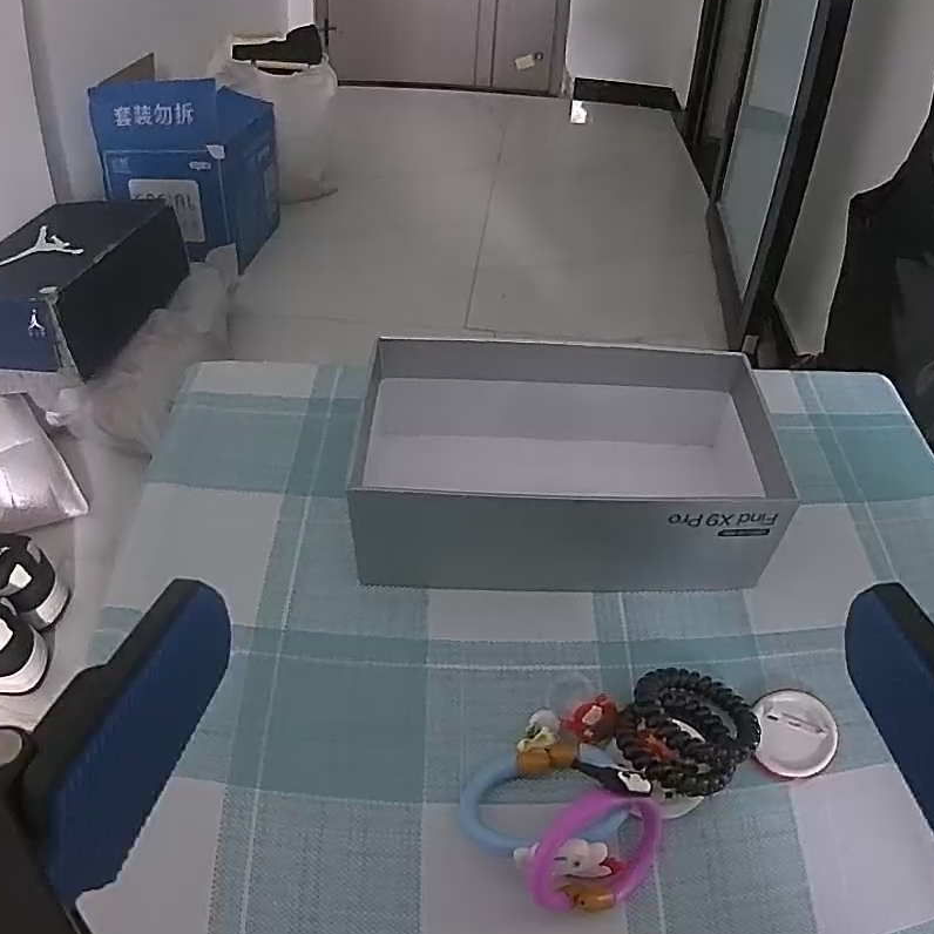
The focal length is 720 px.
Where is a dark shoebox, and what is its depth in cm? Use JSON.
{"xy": [55, 296], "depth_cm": 71.6}
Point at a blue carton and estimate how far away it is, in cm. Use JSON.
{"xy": [193, 142], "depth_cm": 108.8}
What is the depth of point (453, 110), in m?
2.069
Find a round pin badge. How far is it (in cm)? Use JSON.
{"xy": [799, 746], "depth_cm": 25.1}
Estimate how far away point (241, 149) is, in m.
1.156
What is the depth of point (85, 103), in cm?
106.3
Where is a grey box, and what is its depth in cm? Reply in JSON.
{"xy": [506, 466], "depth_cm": 35.7}
